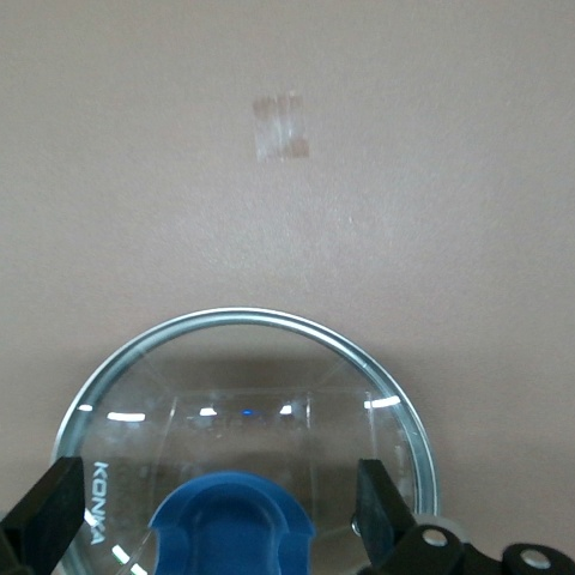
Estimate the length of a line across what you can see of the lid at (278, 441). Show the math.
True size ≈ 16.4 cm
Edges: (56, 441), (427, 441)
Apparent size = 427 − 56 = 371 px
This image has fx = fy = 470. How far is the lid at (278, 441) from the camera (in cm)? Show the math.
Distance = focal length × true size ÷ apparent size = 470 × 16.4 ÷ 371 = 20.8 cm
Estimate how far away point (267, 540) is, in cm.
14.7
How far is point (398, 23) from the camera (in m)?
0.206
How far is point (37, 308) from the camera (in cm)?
21.3
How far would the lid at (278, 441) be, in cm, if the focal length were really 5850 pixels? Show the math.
Distance = focal length × true size ÷ apparent size = 5850 × 16.4 ÷ 371 = 258.6 cm
